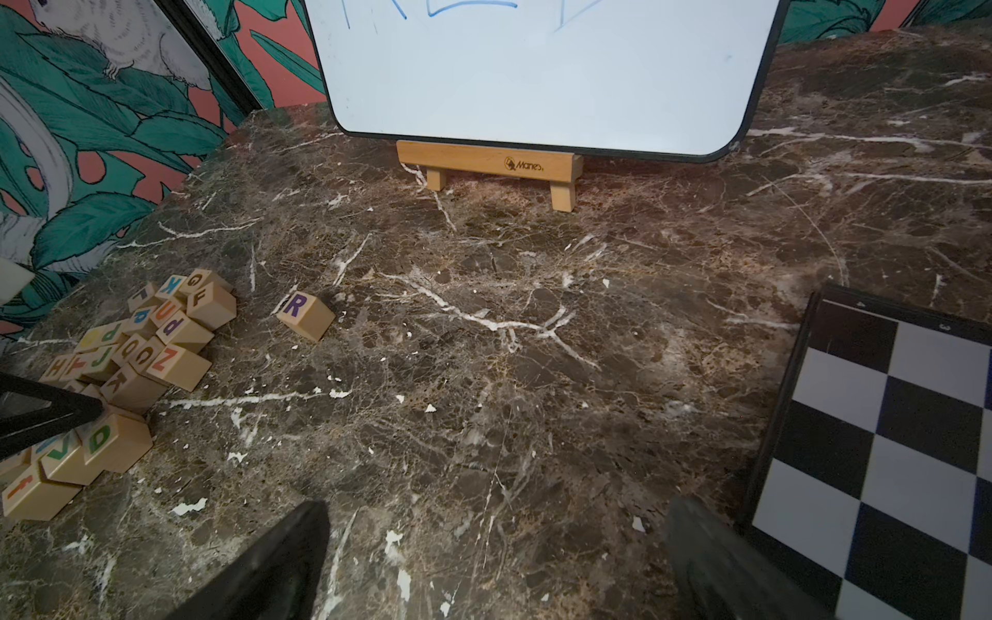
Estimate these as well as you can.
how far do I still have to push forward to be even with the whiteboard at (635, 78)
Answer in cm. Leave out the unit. 23.4
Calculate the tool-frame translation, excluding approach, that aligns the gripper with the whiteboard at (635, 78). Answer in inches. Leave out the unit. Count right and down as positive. [4.0, -4.7]
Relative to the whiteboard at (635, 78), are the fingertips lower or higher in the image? lower
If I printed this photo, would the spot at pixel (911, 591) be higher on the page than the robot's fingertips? no
